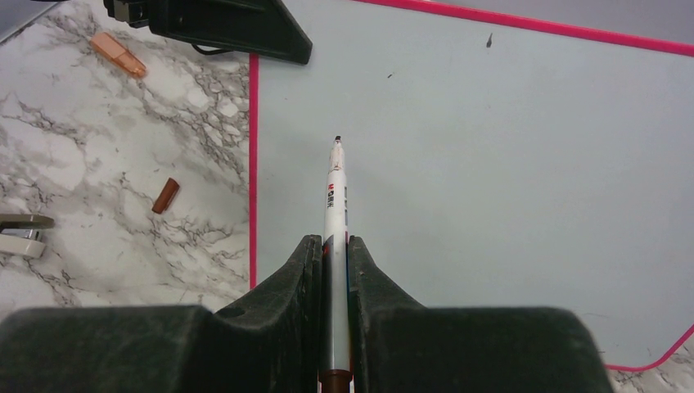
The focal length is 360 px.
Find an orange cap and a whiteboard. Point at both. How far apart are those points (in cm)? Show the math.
Orange cap: pixel (109, 48), depth ≈ 45.5 cm
Whiteboard: pixel (519, 139), depth ≈ 24.3 cm
Gap across the image ≈ 45.5 cm
Depth gap = 45.5 - 24.3 = 21.2 cm
Straight-line distance = √(gap across the image² + depth gap²) = √(45.5² + 21.2²) = 50.2 cm
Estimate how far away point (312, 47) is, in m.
0.218
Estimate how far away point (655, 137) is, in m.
0.239
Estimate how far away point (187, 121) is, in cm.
44.3
